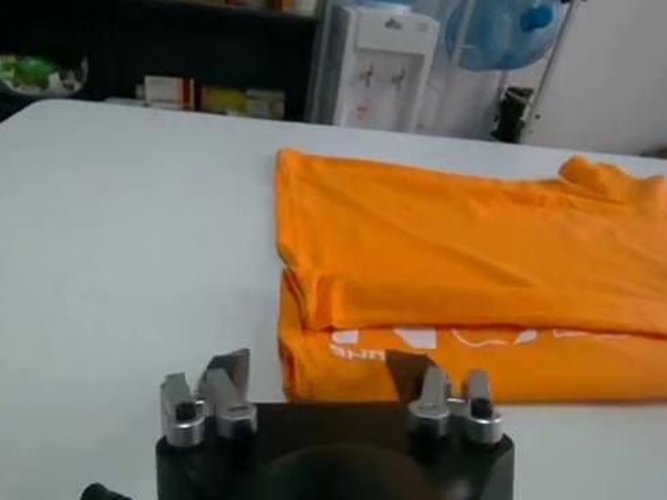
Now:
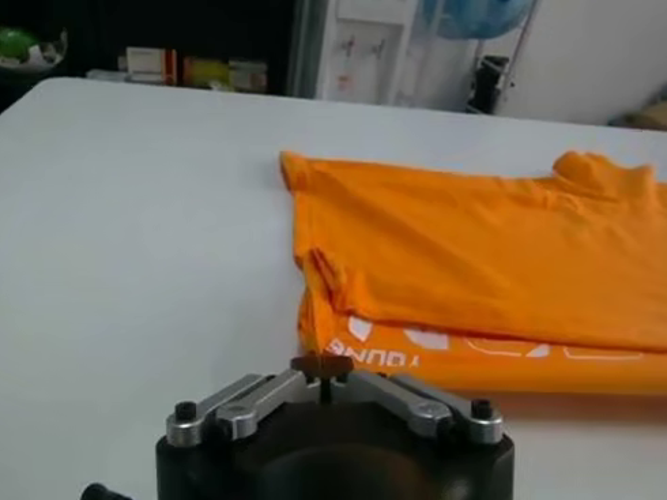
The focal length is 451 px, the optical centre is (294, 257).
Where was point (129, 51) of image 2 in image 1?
[147, 79]
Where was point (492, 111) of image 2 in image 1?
[515, 142]
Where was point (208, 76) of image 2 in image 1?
[226, 105]
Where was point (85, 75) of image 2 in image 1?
[100, 101]
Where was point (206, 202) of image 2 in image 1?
[191, 236]
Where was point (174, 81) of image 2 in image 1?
[191, 108]
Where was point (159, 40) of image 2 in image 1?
[177, 69]
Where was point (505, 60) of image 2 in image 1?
[529, 91]
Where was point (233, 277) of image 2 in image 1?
[211, 331]
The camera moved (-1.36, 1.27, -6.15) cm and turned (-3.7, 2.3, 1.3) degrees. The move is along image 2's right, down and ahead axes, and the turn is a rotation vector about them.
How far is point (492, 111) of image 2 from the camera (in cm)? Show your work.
In image 1: (515, 142)
Lens distortion: small
With the camera's turn undone = (515, 142) rotated by (3.7, -2.3, -1.3) degrees = (494, 108)
Shift in y = 108 - 111 = -3 px, too small to triangulate
Depth by eye: about 173.2 cm
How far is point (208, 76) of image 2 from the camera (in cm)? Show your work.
In image 1: (226, 105)
Lens distortion: small
With the camera's turn undone = (226, 105) rotated by (3.7, -2.3, -1.3) degrees = (202, 72)
Shift in x = 202 - 208 = -6 px, too small to triangulate
Depth by eye: about 168.3 cm
